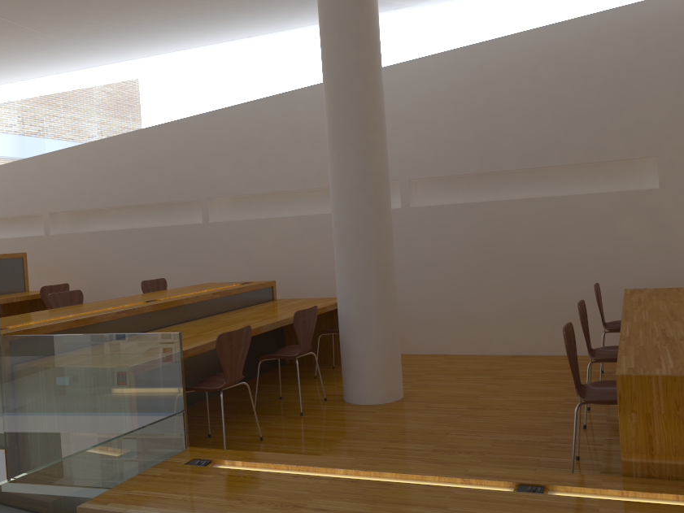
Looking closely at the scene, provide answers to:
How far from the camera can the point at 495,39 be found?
6381 mm

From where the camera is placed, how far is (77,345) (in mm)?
3594

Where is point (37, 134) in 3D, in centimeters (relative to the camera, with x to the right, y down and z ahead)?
(-366, -147, 853)

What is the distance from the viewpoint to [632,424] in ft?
8.91

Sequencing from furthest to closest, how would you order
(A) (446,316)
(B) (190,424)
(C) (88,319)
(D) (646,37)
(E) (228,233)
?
1. (E) (228,233)
2. (A) (446,316)
3. (D) (646,37)
4. (B) (190,424)
5. (C) (88,319)

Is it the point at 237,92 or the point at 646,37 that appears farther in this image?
the point at 237,92

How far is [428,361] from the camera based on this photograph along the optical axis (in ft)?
21.1

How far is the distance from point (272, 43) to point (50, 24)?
7.03ft

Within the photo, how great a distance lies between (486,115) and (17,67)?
205 inches

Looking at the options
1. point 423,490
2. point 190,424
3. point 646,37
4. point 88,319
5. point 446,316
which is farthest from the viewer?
point 446,316

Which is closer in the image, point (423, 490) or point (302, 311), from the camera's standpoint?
point (423, 490)

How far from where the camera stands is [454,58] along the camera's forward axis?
6.53m

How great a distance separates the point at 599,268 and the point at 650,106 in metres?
1.40

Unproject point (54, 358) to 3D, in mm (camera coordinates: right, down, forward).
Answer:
(-1461, 517, 3641)

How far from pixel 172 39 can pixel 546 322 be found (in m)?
4.56

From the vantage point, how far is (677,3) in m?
5.84

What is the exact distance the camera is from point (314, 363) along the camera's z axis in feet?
21.8

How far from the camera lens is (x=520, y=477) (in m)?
2.77

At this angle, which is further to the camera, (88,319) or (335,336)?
(335,336)

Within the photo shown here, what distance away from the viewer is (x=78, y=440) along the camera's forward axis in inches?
143

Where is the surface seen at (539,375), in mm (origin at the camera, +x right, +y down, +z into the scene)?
(1513, 909, 5599)

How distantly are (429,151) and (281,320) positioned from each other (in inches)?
95.9

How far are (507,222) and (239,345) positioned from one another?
10.6 ft
